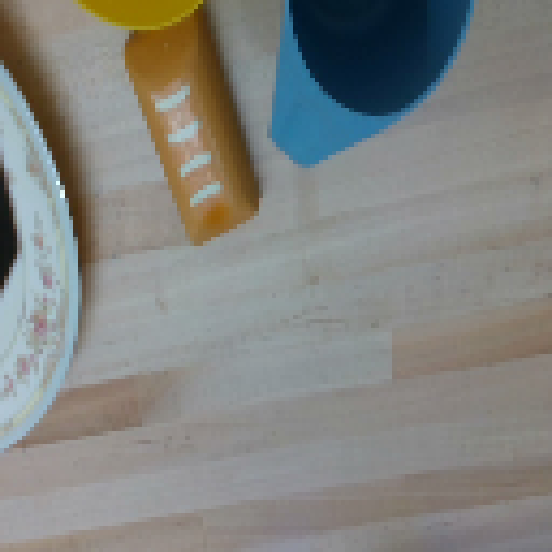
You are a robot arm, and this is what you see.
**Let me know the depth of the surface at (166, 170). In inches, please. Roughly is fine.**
13in

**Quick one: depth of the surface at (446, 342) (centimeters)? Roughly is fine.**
39cm

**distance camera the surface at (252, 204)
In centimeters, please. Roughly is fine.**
33cm

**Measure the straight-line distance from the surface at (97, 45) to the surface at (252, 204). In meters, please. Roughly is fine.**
0.11m

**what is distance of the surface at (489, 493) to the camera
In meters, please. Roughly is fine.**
0.45m

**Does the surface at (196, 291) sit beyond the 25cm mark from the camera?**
yes

